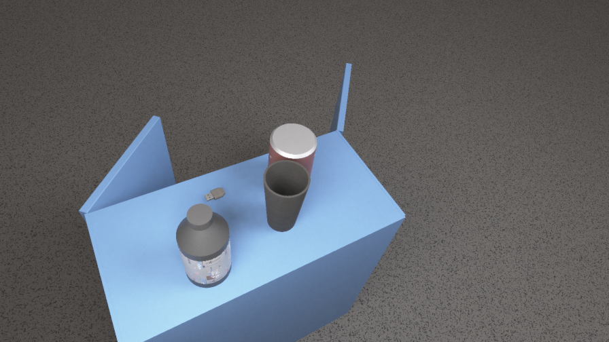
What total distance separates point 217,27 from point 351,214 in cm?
145.8

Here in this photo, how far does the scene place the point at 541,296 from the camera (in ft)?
3.764

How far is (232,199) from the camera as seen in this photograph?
25.52 inches

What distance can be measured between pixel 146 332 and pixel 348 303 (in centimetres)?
56.9

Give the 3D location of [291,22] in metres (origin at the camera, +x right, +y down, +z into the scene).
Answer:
(-0.062, -0.731, 1.912)

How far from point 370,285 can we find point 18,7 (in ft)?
6.269

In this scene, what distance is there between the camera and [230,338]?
67.9 cm

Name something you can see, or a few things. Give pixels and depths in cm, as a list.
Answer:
- cup (287, 184): 60.4 cm
- bottle (204, 246): 47.1 cm
- USB stick (215, 194): 64.1 cm

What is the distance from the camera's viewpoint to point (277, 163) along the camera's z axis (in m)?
0.565

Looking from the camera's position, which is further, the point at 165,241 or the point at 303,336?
the point at 303,336

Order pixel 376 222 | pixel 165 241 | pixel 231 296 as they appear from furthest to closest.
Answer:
1. pixel 376 222
2. pixel 165 241
3. pixel 231 296

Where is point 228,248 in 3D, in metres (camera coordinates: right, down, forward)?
(-0.100, 0.102, 0.513)

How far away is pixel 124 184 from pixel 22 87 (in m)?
1.084

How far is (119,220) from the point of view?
0.601m

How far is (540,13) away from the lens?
228.6cm

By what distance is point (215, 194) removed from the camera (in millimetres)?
641

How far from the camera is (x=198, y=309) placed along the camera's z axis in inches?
20.95

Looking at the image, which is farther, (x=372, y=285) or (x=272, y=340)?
(x=372, y=285)
